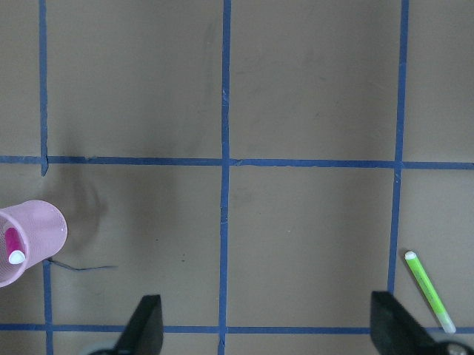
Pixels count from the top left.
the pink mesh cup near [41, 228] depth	42cm.
